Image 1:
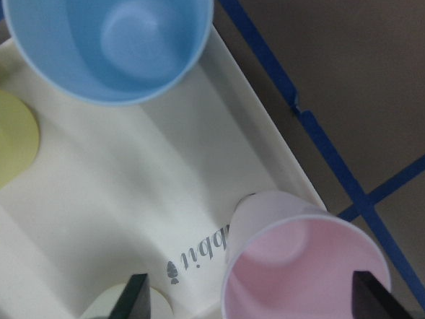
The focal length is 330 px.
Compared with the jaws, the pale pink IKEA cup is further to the right in the image.
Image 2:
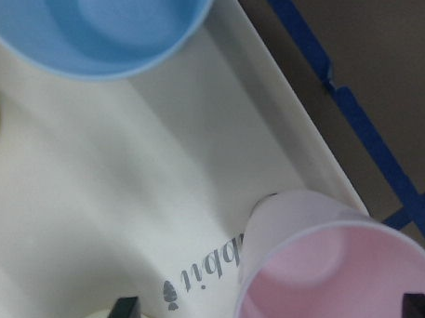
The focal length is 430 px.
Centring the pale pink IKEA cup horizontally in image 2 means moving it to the left.
